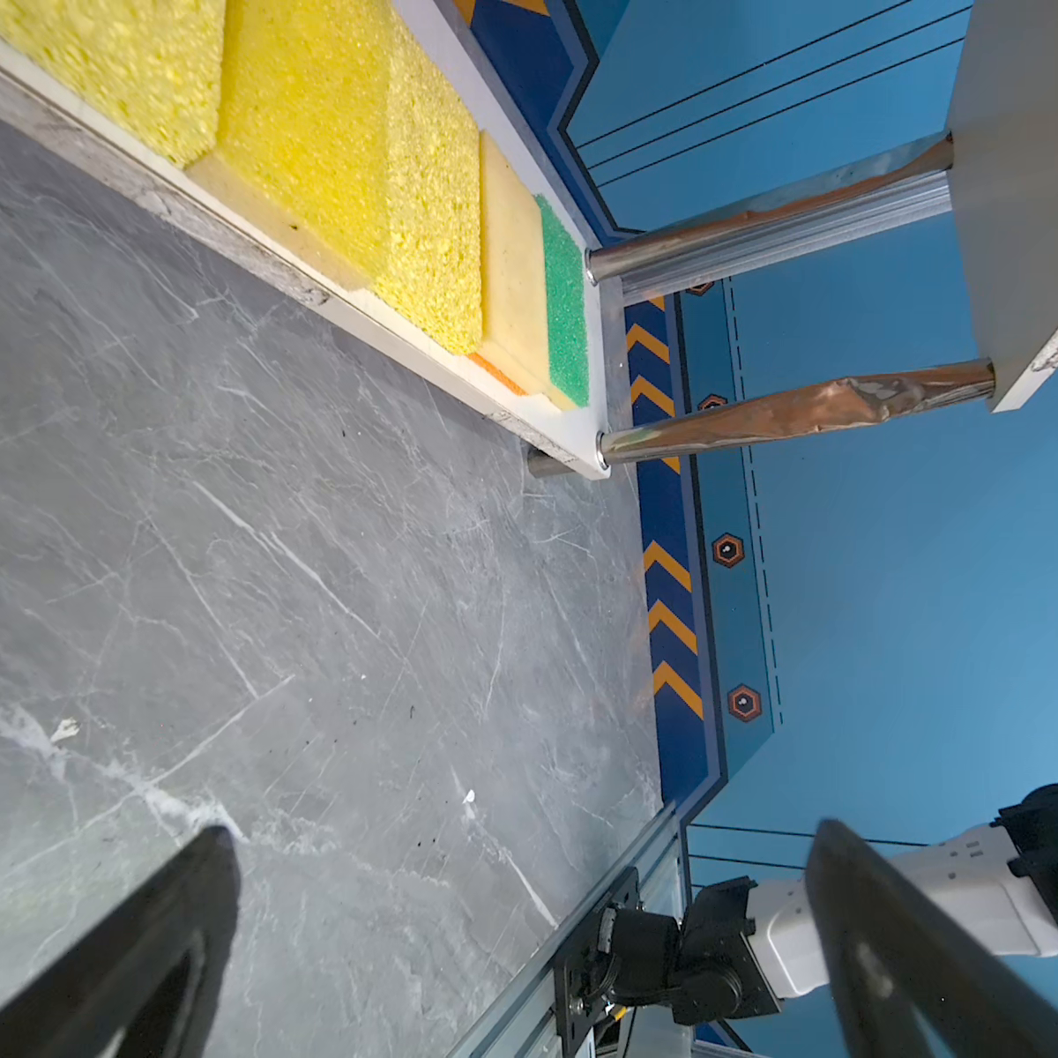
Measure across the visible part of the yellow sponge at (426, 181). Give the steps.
Actual size ~ 12.4 cm
Endpoints: (425, 54), (428, 335)
Size in pixels = sqrt((428 - 425)**2 + (335 - 54)**2) = 281 px
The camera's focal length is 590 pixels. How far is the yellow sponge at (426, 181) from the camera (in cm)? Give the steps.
Distance from the camera = focal length * actual size / size in pixels = 590 * 12.4 / 281 = 26.0 cm
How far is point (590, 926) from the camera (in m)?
0.513
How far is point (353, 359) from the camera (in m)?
0.328
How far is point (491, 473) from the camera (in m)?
0.453
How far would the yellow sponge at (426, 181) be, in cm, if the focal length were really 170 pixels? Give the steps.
Distance from the camera = focal length * actual size / size in pixels = 170 * 12.4 / 281 = 7.5 cm
